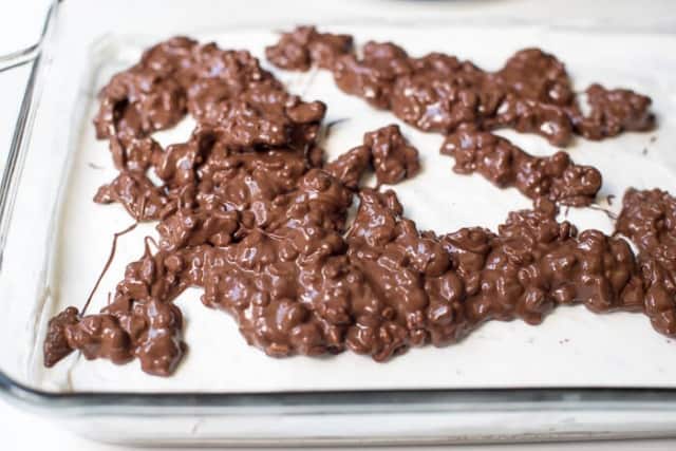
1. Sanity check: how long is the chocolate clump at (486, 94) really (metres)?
0.170m
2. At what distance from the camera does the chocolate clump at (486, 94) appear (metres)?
0.517m
